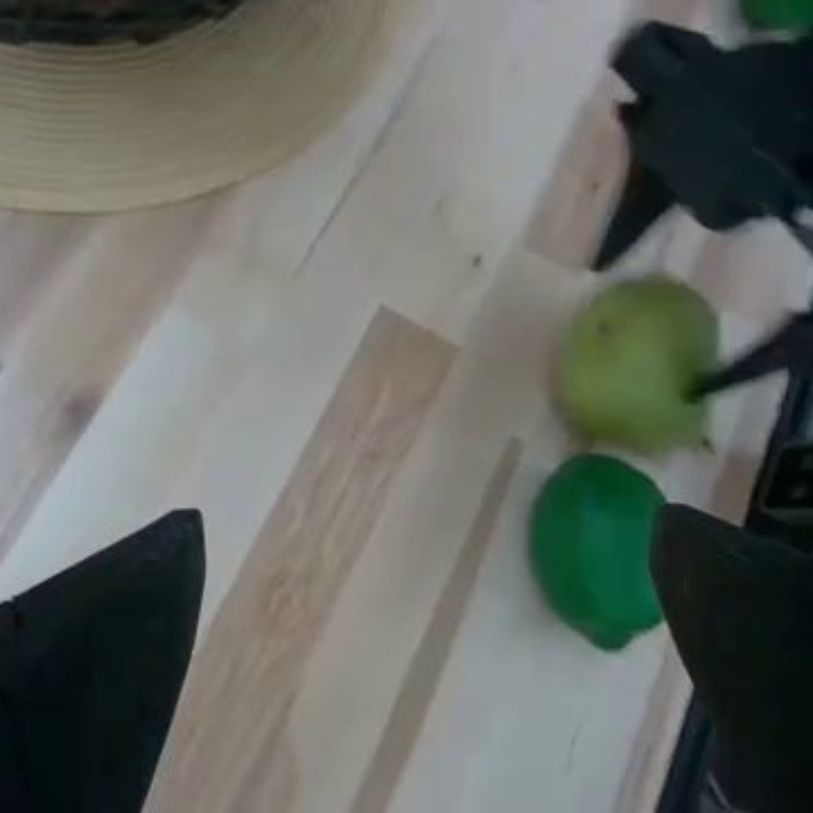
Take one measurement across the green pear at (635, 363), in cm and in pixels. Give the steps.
Actual span ≈ 8.0 cm
Opposite edges: (625, 446), (647, 278)
Apparent span = sqrt((647 - 625)^2 + (446 - 278)^2) = 169 px
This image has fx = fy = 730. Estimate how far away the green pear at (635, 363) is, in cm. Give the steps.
Distance from the camera = focal length * actual span / apparent span = 730 * 8.0 / 169 = 34.6 cm
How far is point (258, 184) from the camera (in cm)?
36.2
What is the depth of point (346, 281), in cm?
36.4
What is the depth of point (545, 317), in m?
0.390
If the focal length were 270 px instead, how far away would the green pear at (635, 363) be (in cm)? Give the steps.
Distance from the camera = focal length * actual span / apparent span = 270 * 8.0 / 169 = 12.8 cm
